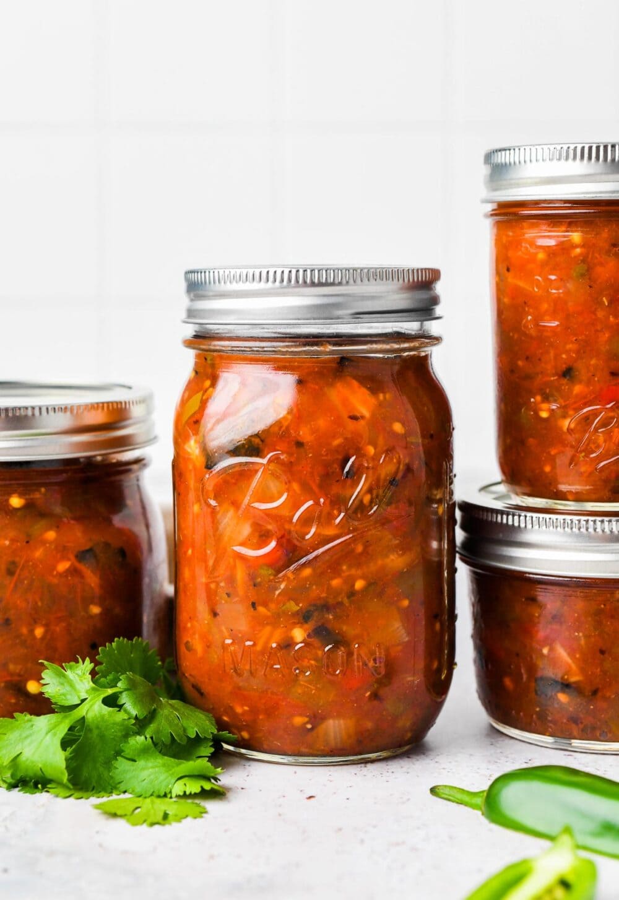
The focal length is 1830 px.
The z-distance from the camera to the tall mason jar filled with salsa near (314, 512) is 49.7 cm.
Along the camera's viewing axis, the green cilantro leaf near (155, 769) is 49.3 cm out.
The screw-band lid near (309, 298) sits 49.4 cm from the camera.
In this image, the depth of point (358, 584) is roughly 50.2 cm.
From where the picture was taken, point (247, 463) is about 50.0 cm away.
